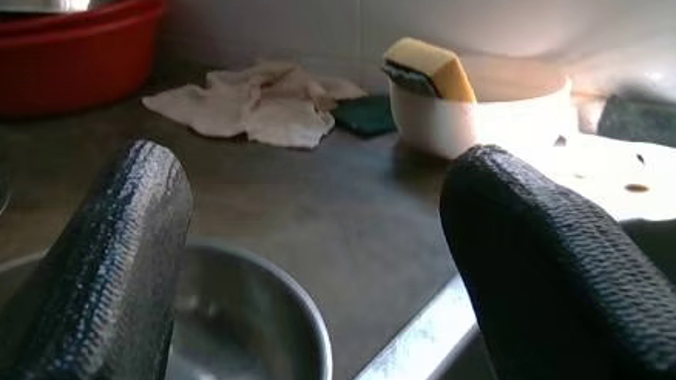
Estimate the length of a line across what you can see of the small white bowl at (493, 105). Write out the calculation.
Physical span: about 12.6 cm
Endpoints: (392, 110), (569, 102)
Span in pixels = sqrt((569 - 392)^2 + (110 - 102)^2) = 177 px
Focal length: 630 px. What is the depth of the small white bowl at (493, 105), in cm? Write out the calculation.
Distance = focal length * physical span / span in pixels = 630 * 12.6 / 177 = 44.8 cm
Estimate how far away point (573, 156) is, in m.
0.447
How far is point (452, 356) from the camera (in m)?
0.279
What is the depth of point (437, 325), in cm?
29.8
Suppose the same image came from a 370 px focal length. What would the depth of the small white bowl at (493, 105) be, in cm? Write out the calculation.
Distance = focal length * physical span / span in pixels = 370 * 12.6 / 177 = 26.3 cm
